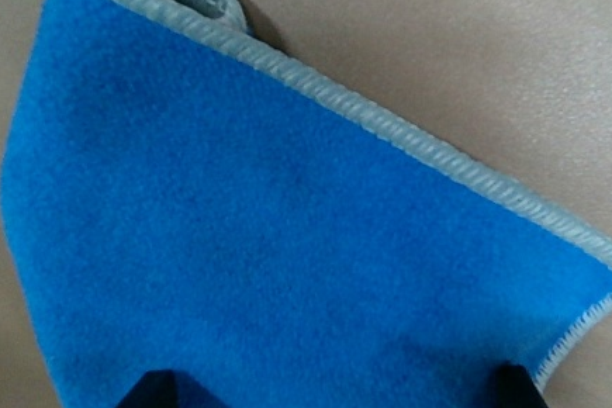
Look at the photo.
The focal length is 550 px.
> up or down in the cam view to aim at the blue cloth at column 225, row 222
A. up B. down
A. up
> is the blue cloth at column 225, row 222 on the gripper's right side
A. No B. Yes
A. No
